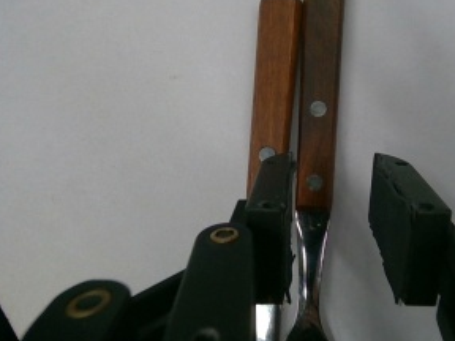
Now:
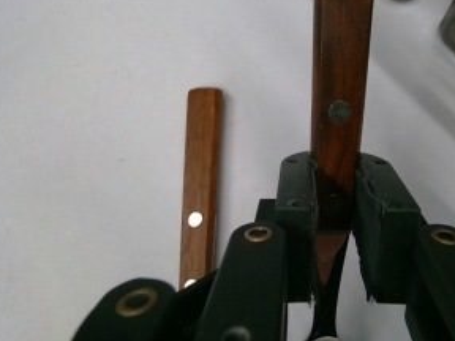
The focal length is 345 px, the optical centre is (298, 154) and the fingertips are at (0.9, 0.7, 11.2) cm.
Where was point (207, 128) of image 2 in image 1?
[284, 47]
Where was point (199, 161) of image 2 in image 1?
[274, 87]
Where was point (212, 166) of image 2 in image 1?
[289, 94]
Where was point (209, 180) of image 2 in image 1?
[284, 111]
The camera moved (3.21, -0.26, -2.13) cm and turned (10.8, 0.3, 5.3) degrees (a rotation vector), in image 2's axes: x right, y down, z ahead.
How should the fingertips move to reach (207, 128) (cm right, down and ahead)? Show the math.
In image 1: (284, 47)
Lens distortion: small
Without the rotation = (284, 47) rotated by (-10.8, -0.3, -5.3) degrees = (276, 117)
Parallax in x = 276 − 207 = 69 px
Pixels from centre = 276 − 298 = -22 px
Depth = (focal length × move right − pixels from centre × move ahead) / parallax = (345 × 3.21 − (-22) × (-2.13)) / 69 = (1107.45 − 46.86) / 69 = 1060.59 / 69 = 15.4 cm
Right of the camera = (x − centre x) × depth / focal length = (207 − 298) × 15.4 / 345 = -4.1 cm
Down from the camera = (y − centre y) × depth / focal length = (128 − 154) × 15.4 / 345 = -1.2 cm
From the fingertips = (right, down, depth) − fingertips = (-4.1, -1.2, 15.4) − (0.9, 0.7, 11.2) = (-5.0, -1.9, 4.2) cm
Would closing now pinch that exact spot? no
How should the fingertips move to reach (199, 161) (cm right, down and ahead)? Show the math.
In image 1: (274, 87)
Lens distortion: small
Without the rotation = (274, 87) rotated by (-10.8, -0.3, -5.3) degrees = (270, 155)
Parallax in x = 270 − 199 = 71 px
Pixels from centre = 270 − 298 = -28 px
Depth = (focal length × move right − pixels from centre × move ahead) / parallax = (345 × 3.21 − (-28) × (-2.13)) / 71 = (1107.45 − 59.64) / 71 = 1047.81 / 71 = 14.8 cm
Right of the camera = (x − centre x) × depth / focal length = (199 − 298) × 14.8 / 345 = -4.2 cm
Down from the camera = (y − centre y) × depth / focal length = (161 − 154) × 14.8 / 345 = 0.3 cm
From the fingertips = (right, down, depth) − fingertips = (-4.2, 0.3, 14.8) − (0.9, 0.7, 11.2) = (-5.1, -0.4, 3.6) cm
Would closing now pinch that exact spot? no
